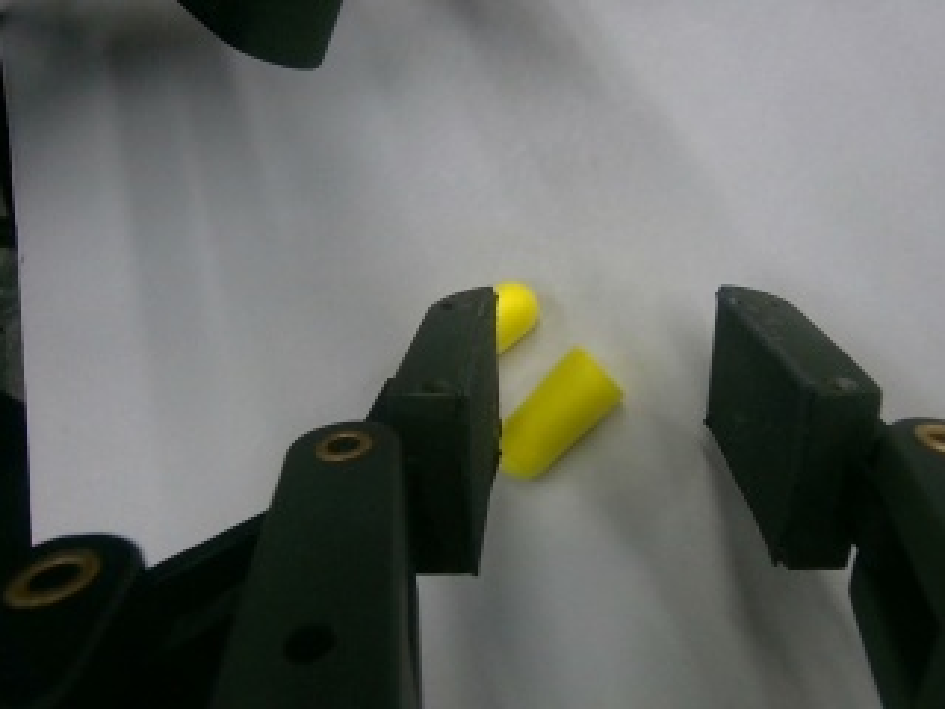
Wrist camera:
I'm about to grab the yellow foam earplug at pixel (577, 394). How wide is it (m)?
0.010m
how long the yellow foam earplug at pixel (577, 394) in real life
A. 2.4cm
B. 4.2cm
A. 2.4cm
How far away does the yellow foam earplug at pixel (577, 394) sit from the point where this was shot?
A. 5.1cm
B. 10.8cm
B. 10.8cm
